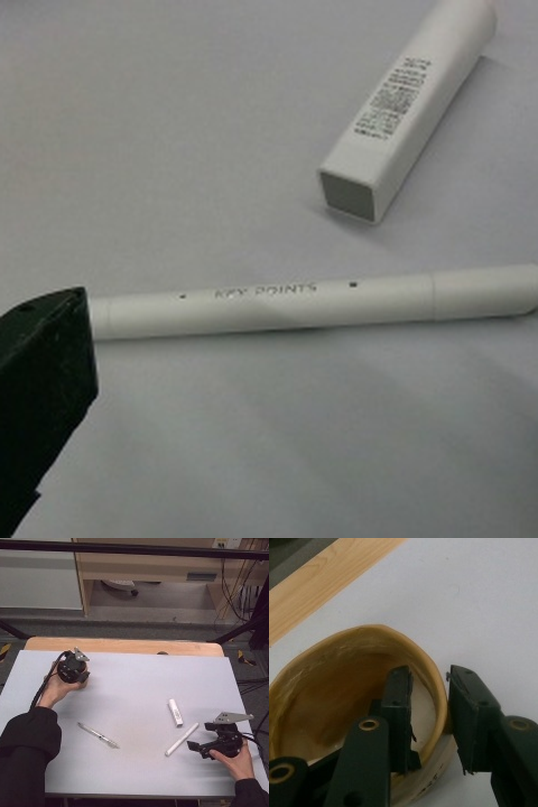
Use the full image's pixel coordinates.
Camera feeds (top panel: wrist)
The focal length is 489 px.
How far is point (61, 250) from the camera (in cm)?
17.3
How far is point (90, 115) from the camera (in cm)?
21.3
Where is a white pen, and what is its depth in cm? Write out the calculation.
Pixel: (314, 301)
Edge pixels: (318, 284), (322, 326)
Size in pixels = √((322 − 318)² + (326 − 284)²) = 42 px
Actual size ≈ 1.1 cm
Depth = focal length × actual size ÷ size in pixels = 489 × 1.1 ÷ 42 = 12.8 cm
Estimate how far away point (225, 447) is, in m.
0.124
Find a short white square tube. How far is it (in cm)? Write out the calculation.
Pixel: (411, 106)
Edge pixels: (377, 83), (439, 120)
Size in pixels = √((439 − 377)² + (120 − 83)²) = 72 px
Actual size ≈ 2.3 cm
Depth = focal length × actual size ÷ size in pixels = 489 × 2.3 ÷ 72 = 15.6 cm
